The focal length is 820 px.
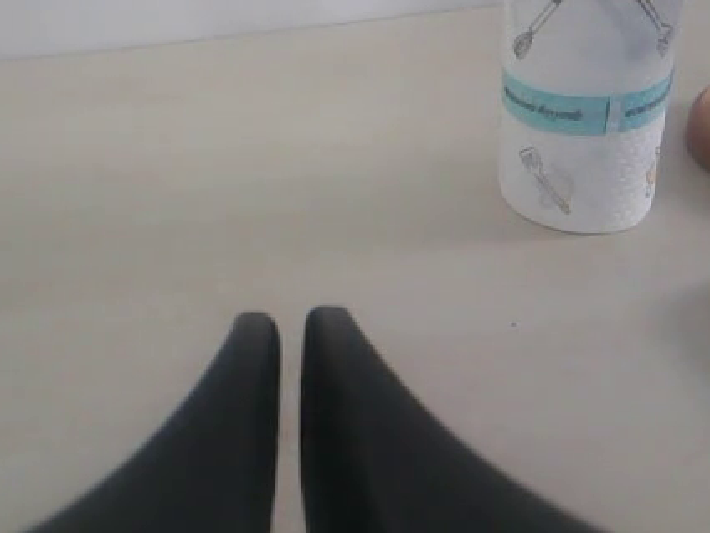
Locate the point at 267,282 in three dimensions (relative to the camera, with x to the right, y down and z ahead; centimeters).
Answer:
(-4.3, 0.8, 40.4)

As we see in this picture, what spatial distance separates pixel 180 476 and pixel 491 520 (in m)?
0.026

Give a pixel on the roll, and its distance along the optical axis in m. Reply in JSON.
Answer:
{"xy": [595, 41], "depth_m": 0.369}

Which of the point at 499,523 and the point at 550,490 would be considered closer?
the point at 499,523

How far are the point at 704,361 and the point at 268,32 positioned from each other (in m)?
0.427

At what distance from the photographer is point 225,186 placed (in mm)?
474

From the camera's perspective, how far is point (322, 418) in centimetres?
9.4

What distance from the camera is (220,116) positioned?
543 millimetres

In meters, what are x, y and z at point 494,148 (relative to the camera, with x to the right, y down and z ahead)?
(0.084, -0.071, 0.498)

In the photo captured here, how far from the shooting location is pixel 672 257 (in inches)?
16.26

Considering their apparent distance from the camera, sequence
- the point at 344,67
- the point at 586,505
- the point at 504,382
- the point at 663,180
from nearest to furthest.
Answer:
the point at 586,505, the point at 504,382, the point at 663,180, the point at 344,67

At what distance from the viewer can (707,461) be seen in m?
0.321

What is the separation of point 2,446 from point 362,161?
255mm

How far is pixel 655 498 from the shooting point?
0.309 m

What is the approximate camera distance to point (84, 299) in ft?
1.307

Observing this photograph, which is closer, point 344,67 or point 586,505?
point 586,505

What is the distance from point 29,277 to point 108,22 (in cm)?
28.6

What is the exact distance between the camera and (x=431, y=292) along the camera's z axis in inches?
15.59
